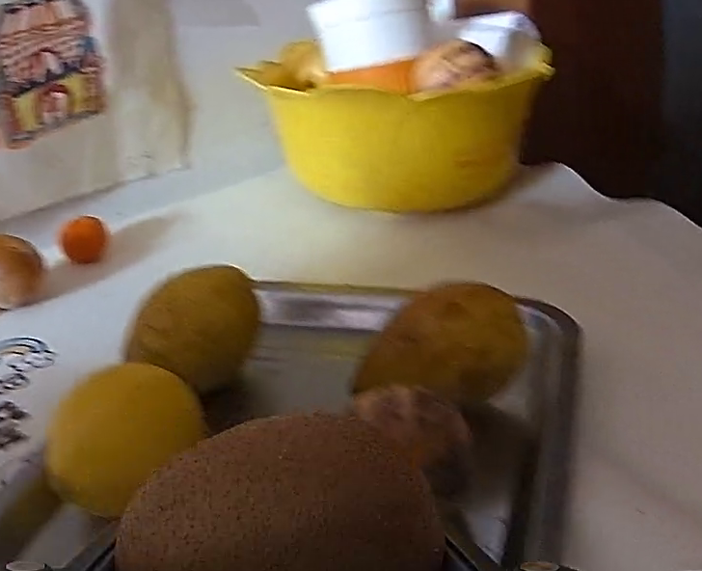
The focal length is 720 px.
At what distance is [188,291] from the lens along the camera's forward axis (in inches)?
12.16

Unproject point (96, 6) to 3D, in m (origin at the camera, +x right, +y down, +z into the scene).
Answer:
(-0.174, -0.202, 0.463)

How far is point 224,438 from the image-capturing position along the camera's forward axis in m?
0.116

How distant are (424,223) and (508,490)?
0.256m

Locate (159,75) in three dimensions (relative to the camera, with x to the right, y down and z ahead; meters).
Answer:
(-0.139, -0.159, 0.512)

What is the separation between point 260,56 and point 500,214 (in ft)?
0.762

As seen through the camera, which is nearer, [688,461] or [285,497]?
[285,497]

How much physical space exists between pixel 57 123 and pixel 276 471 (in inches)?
17.12

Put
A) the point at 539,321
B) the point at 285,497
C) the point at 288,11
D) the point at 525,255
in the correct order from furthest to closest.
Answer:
1. the point at 288,11
2. the point at 525,255
3. the point at 539,321
4. the point at 285,497

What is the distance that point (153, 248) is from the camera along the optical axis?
1.575 feet

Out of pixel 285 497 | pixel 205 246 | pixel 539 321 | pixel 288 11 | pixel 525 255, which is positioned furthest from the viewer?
pixel 288 11

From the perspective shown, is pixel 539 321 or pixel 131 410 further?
pixel 539 321

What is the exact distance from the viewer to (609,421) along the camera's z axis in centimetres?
29.2

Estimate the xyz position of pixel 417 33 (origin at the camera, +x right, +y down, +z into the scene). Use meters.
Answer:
(0.046, -0.167, 0.457)

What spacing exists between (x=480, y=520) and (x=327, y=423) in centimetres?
14.5

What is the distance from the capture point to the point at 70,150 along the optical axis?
1.593 ft

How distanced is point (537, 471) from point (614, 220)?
0.914 feet

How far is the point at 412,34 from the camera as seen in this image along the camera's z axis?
456mm

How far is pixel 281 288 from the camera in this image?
0.387m

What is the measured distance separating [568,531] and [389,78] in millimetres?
319

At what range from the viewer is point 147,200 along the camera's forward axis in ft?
1.772

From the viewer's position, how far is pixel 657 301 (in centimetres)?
37.8

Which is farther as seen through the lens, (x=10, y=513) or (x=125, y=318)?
(x=125, y=318)
